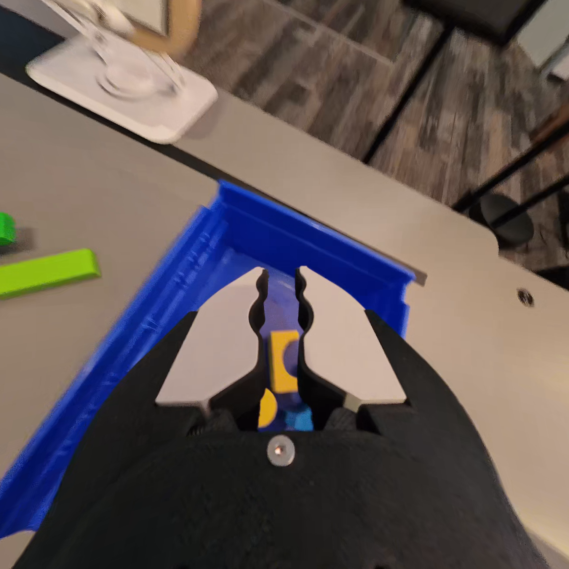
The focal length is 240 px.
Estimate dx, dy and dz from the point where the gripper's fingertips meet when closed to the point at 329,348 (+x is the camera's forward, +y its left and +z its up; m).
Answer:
(-0.066, -0.016, -0.028)

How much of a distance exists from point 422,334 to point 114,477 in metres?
0.37

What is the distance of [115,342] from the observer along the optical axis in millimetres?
170

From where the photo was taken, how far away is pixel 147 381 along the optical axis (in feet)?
0.23

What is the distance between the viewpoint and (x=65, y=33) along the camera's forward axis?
0.39 meters

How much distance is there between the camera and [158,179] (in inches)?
13.10

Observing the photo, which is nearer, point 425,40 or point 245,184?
point 245,184

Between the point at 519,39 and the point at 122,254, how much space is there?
14.902 feet

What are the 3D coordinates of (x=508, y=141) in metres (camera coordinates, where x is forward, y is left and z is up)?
(1.925, -1.803, 1.155)

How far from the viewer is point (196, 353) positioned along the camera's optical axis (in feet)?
0.26

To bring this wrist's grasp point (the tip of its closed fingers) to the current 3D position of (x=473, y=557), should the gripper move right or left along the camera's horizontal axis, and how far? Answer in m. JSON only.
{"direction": "right", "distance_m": 0.031}

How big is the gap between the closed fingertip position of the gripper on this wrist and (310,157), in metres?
0.34

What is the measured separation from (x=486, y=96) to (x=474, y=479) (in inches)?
125.94

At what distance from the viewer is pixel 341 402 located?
6.5 centimetres

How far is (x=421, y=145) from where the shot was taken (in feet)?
5.48

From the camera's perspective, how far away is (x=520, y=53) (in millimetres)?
2624

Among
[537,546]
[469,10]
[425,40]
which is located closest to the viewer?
[537,546]

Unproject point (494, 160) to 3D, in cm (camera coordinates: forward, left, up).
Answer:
(178.8, -157.3, 92.9)

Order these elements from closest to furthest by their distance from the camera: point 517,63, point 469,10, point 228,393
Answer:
point 228,393
point 469,10
point 517,63

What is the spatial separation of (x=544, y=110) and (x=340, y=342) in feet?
11.96

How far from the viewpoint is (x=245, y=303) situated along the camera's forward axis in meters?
0.10

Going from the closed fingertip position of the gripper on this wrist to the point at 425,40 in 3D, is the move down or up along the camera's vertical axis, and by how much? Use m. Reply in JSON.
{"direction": "up", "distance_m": 2.315}

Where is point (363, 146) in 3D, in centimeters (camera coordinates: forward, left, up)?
(154.4, -51.1, 89.2)

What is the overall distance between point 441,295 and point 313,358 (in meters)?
0.37

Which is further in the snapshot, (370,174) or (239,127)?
(370,174)

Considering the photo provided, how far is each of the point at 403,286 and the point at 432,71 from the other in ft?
9.40
